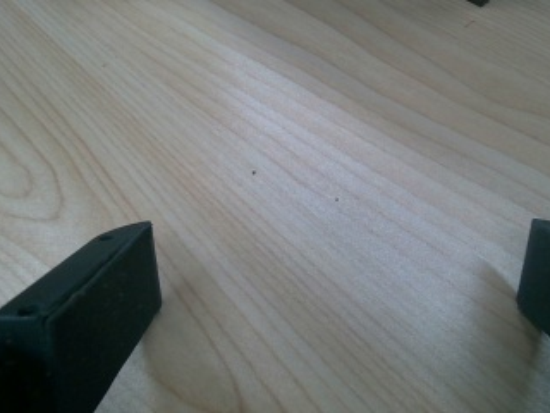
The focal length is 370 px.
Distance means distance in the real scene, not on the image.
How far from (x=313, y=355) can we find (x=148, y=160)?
87mm

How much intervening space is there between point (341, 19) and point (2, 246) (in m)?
0.158

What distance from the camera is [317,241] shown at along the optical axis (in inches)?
4.64

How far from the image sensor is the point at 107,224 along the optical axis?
12.6cm

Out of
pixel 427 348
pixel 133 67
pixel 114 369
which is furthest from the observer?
pixel 133 67

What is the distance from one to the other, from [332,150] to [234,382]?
0.081m

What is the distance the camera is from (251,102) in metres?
0.147

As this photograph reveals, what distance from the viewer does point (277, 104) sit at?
14.6 cm

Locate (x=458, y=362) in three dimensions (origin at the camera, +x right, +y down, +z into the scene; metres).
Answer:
(0.050, 0.043, 0.098)

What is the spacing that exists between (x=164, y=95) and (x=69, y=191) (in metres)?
0.051

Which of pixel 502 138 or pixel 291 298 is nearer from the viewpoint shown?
pixel 291 298

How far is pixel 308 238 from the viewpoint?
119 mm

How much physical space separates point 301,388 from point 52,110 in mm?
138

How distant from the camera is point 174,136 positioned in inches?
5.58

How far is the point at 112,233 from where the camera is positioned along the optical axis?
0.277 ft

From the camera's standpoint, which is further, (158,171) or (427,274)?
(158,171)

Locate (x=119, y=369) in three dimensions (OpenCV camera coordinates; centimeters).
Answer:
(-3.0, 3.2, 7.5)

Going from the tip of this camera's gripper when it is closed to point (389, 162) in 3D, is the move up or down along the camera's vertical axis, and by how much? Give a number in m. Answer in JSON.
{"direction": "up", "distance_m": 0.022}

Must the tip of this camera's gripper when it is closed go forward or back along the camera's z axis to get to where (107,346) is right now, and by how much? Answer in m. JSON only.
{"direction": "back", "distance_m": 0.041}

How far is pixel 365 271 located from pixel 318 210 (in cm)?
2.5

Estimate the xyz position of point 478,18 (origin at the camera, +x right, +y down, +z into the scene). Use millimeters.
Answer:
(93, -86, 164)

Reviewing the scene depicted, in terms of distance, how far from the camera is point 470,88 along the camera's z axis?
0.144 metres

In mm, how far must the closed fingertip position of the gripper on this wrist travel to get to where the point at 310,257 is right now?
11

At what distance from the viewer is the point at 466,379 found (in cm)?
9.6

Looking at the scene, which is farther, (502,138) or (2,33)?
(2,33)

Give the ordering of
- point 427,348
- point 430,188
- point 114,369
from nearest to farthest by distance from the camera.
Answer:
point 114,369 → point 427,348 → point 430,188

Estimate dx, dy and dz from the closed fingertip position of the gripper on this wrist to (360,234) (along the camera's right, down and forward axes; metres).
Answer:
(0.011, 0.002, 0.006)
